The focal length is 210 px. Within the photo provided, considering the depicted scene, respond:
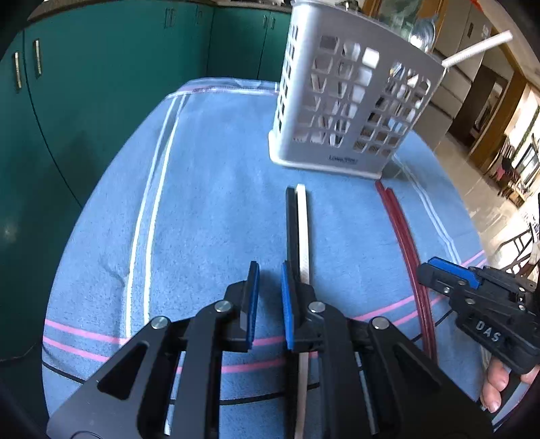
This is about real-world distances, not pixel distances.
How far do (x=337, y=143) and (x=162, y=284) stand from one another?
0.183 metres

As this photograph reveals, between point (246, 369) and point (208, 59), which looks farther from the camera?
point (208, 59)

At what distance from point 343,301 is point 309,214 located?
0.073 metres

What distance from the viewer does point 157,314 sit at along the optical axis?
9.8 centimetres

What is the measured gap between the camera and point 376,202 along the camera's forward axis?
19.5 cm

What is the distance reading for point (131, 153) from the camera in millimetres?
170

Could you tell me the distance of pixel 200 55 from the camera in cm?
108.9

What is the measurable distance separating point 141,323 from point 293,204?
140mm

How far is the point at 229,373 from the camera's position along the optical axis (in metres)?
0.087

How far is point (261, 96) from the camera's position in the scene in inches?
11.32

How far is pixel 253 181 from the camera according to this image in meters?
0.176

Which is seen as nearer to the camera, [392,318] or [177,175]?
[392,318]

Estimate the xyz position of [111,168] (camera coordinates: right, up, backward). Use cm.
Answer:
(-15.5, 4.6, -15.5)

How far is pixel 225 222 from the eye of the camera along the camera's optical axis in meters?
0.146

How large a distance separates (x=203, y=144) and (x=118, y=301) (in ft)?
0.532

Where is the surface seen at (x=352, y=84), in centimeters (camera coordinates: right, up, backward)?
(6.3, 10.1, -12.8)

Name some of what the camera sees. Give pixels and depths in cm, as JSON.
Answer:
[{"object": "utensil basket", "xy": [351, 101], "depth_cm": 14.1}]

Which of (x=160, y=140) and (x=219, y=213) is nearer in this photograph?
(x=219, y=213)
